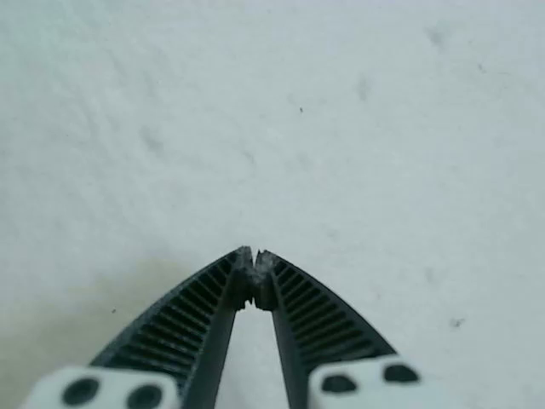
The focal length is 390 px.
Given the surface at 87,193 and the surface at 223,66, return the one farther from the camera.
the surface at 223,66
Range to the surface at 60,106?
213 mm
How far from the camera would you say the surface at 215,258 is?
209 mm
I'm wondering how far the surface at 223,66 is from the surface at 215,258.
117 mm
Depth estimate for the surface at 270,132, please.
232 mm
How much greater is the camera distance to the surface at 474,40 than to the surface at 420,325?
54 mm
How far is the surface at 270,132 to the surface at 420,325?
142 mm
